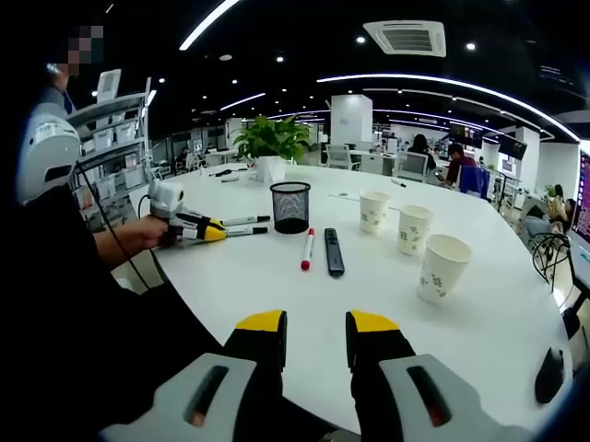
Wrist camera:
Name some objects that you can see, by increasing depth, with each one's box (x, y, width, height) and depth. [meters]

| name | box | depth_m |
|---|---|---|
| white paper cup | [418, 235, 54, 67] | 0.183 |
| white paper cup | [397, 205, 36, 50] | 0.305 |
| red marker | [301, 228, 13, 43] | 0.307 |
| black remote control | [324, 228, 21, 49] | 0.310 |
| white paper cup | [360, 192, 31, 42] | 0.392 |
| black mesh pen holder | [270, 181, 41, 53] | 0.395 |
| green potted plant | [234, 116, 76, 66] | 0.790 |
| white office chair | [394, 152, 34, 30] | 2.369 |
| white office chair | [326, 145, 34, 25] | 3.349 |

